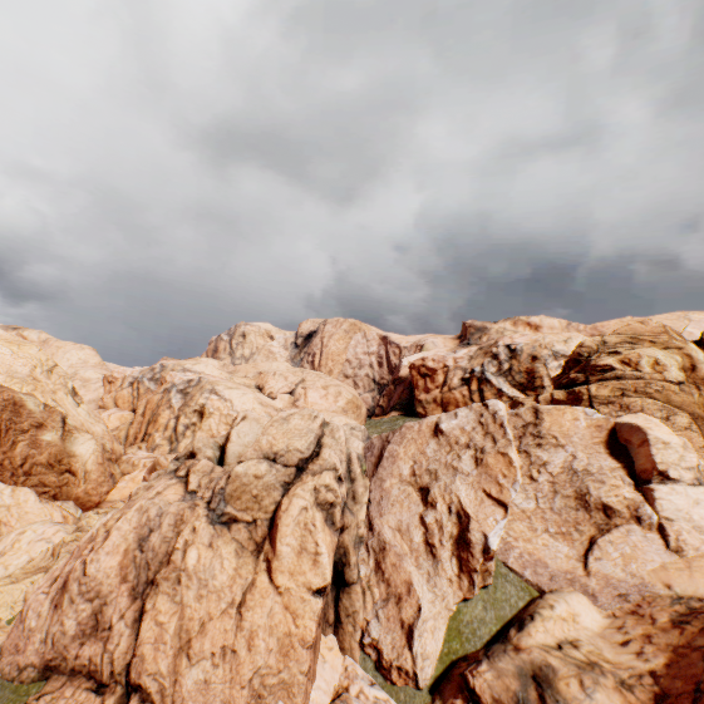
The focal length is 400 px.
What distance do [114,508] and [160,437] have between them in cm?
4141

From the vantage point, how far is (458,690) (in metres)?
9.67

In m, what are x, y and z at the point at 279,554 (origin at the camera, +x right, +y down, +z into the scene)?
(-2.21, 6.14, 11.79)

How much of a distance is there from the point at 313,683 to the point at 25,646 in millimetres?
10104

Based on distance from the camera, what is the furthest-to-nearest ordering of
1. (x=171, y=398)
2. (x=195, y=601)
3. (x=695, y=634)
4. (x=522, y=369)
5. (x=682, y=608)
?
(x=522, y=369) > (x=171, y=398) > (x=195, y=601) > (x=682, y=608) > (x=695, y=634)

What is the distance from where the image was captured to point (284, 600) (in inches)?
435

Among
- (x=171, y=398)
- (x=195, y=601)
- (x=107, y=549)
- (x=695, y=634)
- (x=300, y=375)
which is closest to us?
(x=695, y=634)

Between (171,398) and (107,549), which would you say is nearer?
(107,549)

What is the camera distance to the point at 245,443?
17021mm

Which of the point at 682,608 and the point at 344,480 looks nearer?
the point at 682,608

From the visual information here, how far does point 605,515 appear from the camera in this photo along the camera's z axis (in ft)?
41.9

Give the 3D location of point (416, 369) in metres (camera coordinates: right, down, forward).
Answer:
(12.16, 3.74, 77.59)

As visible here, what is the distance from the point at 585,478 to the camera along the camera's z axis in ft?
44.5

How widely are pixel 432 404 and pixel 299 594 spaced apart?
62.6 meters

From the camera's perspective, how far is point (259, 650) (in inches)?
412

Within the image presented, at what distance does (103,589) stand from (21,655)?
402cm

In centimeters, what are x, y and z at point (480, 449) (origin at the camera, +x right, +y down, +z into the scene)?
(426, 334, 1349)

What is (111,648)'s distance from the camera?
11.5 metres

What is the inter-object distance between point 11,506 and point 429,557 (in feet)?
114

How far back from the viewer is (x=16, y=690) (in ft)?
38.8

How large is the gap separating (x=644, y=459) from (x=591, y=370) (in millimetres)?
5270

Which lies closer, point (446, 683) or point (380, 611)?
point (446, 683)

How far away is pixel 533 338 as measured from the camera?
67.7 meters
